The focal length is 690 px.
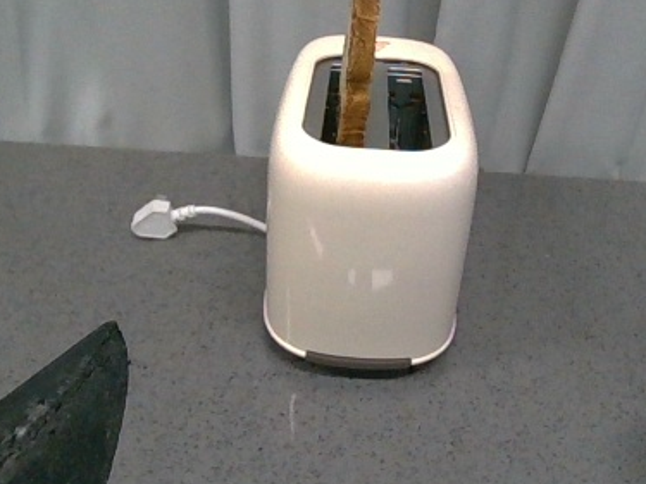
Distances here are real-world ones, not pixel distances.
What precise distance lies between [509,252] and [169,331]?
0.960 ft

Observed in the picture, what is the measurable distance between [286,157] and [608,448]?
0.267 m

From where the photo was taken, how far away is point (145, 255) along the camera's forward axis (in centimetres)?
56.7

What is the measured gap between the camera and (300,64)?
0.484 m

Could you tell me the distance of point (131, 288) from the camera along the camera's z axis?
53.4 centimetres

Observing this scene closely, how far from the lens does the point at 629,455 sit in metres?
0.418

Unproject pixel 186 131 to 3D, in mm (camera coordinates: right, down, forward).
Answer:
(-139, -114, 710)

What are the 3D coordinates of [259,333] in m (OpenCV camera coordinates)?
(-0.045, 0.065, 0.495)

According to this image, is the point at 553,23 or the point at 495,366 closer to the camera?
the point at 495,366

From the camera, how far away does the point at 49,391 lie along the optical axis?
0.268 feet

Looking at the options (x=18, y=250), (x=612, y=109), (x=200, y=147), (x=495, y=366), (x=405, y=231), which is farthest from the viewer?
(x=200, y=147)

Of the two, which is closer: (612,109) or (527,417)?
(527,417)

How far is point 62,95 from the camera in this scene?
0.700 m

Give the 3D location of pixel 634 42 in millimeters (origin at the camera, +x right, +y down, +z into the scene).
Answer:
(280, -179, 600)

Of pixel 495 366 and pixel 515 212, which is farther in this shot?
pixel 515 212

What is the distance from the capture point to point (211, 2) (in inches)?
24.82

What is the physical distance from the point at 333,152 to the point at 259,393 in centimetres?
16.8

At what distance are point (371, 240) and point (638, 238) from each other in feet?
1.121

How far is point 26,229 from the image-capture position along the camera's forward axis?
59.5cm

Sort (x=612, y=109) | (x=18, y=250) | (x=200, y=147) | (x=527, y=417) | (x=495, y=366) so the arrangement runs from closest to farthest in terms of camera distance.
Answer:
(x=527, y=417) → (x=495, y=366) → (x=18, y=250) → (x=612, y=109) → (x=200, y=147)

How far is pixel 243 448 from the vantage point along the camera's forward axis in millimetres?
414

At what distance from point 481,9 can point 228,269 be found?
31.5cm

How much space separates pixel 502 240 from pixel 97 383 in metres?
0.553
